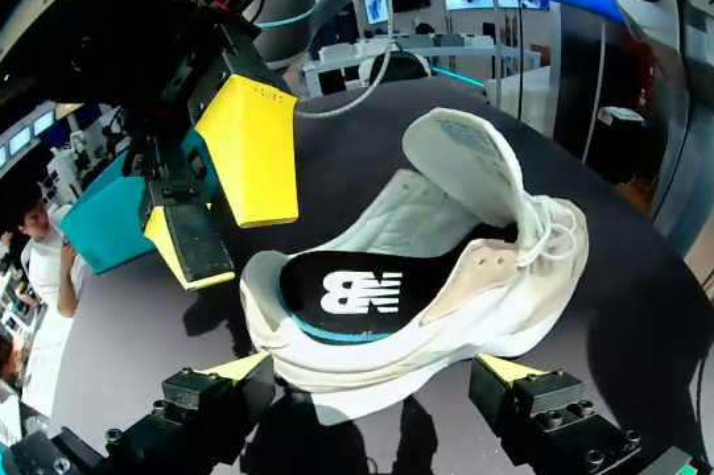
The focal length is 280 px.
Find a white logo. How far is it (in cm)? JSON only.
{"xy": [353, 290], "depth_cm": 14.6}
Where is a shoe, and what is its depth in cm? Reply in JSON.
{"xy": [461, 265], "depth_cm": 12.3}
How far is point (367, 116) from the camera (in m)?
0.60
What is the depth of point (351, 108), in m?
0.66
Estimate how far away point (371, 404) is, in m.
0.17
